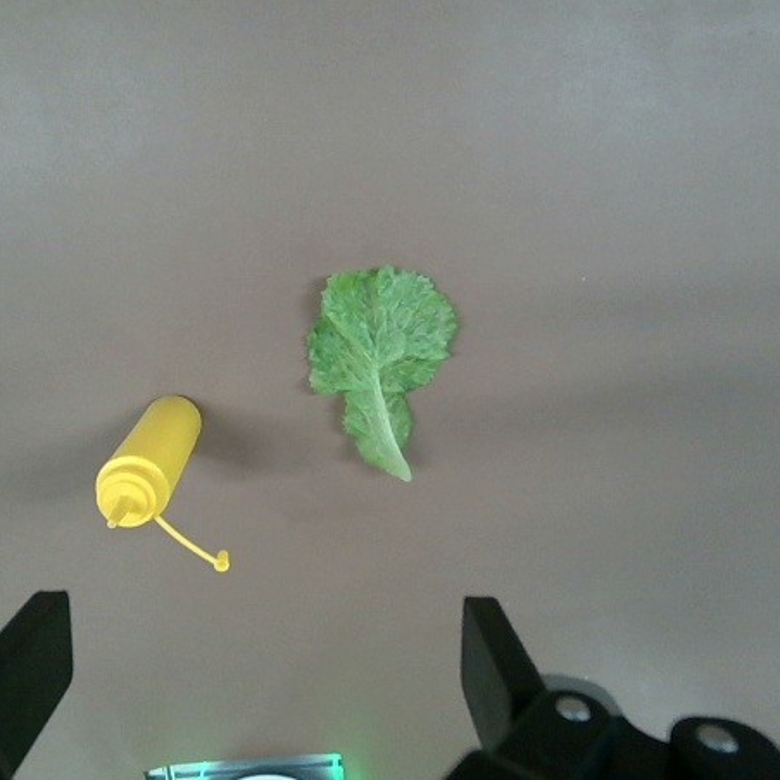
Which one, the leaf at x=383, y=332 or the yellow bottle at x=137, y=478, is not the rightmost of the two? the yellow bottle
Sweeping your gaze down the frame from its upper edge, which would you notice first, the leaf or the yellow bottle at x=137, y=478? the leaf
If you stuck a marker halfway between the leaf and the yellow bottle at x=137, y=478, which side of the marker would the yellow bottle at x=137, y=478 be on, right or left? left
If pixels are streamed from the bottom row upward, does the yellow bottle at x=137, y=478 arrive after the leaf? no
